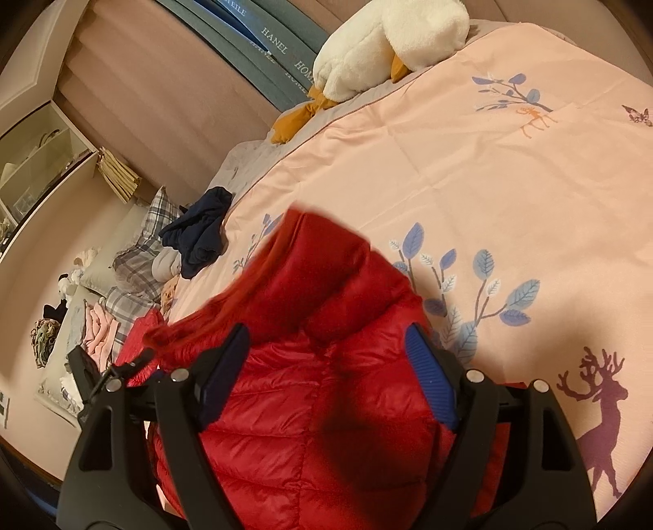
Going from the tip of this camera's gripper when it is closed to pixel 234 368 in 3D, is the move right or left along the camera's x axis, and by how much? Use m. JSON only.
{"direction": "left", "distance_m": 0.039}

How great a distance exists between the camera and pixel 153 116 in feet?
3.493

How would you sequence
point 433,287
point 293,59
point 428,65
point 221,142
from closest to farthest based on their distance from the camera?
1. point 433,287
2. point 428,65
3. point 293,59
4. point 221,142

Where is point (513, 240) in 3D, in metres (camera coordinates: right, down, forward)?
(0.151, -0.016, 0.163)

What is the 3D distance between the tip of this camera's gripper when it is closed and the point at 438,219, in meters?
0.172

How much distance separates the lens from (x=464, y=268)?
0.606 ft

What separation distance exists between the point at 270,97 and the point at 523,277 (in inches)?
51.05

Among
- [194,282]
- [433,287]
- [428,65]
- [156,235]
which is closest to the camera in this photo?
[433,287]

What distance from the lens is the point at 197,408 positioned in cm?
6.1

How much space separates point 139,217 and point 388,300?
1835 mm

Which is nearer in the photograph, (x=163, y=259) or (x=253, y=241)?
(x=253, y=241)

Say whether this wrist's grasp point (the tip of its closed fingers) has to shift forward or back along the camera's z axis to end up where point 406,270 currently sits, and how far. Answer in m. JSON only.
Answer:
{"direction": "forward", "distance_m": 0.100}

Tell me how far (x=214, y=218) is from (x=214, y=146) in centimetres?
84.2

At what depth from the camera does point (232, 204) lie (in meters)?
0.746

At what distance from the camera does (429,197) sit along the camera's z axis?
26.2 cm

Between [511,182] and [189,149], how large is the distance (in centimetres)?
159.8

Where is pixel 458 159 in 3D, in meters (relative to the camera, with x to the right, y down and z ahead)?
(0.161, -0.122, 0.259)

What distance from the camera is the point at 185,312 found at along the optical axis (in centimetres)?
63.8

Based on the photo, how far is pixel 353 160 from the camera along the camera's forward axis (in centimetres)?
45.4

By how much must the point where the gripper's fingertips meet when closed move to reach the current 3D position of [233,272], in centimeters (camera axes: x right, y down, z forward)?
(-21.5, -0.6, 41.6)

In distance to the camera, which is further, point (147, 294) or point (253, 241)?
point (147, 294)

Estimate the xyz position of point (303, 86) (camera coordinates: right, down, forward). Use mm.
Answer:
(-118, -863, 1034)

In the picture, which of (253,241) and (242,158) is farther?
(242,158)

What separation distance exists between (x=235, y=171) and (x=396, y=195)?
1.061 meters

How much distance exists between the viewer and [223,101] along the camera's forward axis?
1060mm

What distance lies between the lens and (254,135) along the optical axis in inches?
48.35

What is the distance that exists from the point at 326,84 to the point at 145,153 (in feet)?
4.609
